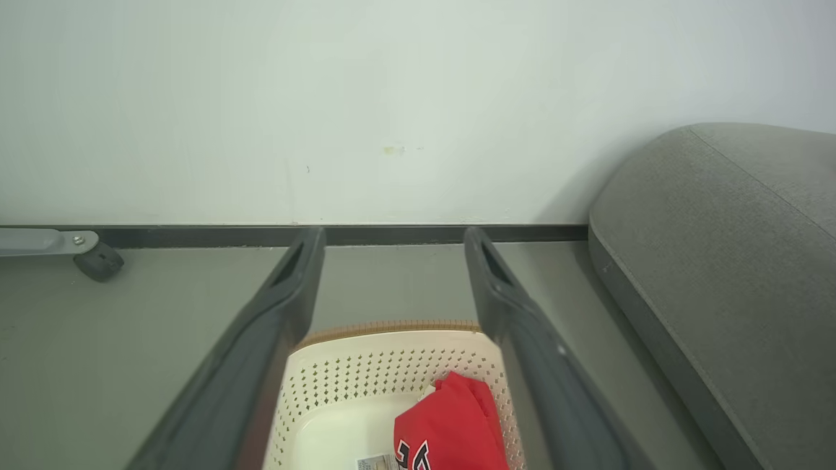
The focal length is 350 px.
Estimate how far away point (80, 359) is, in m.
0.423
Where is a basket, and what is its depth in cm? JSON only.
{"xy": [359, 373], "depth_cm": 41.0}
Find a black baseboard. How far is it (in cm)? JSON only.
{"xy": [404, 234], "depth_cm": 63.9}
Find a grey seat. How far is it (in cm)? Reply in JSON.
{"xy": [722, 214], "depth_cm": 41.5}
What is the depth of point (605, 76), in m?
0.488
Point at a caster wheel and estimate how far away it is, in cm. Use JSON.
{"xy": [99, 263], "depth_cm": 48.0}
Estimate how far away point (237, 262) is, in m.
0.569
